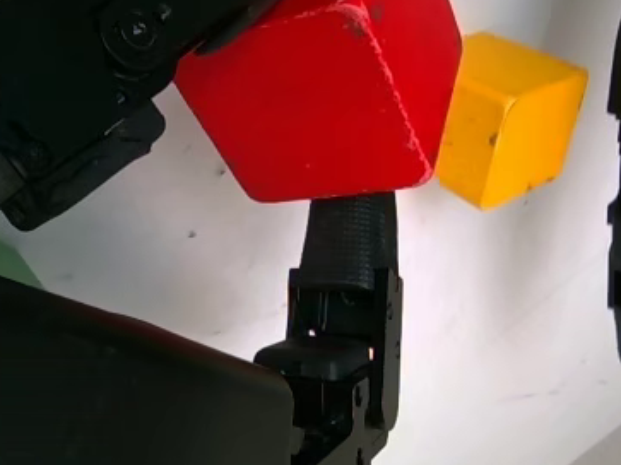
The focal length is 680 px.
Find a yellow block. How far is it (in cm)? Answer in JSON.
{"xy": [507, 118], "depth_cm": 23.2}
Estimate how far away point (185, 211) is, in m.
0.242
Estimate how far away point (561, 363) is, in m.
0.552
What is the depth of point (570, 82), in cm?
24.5
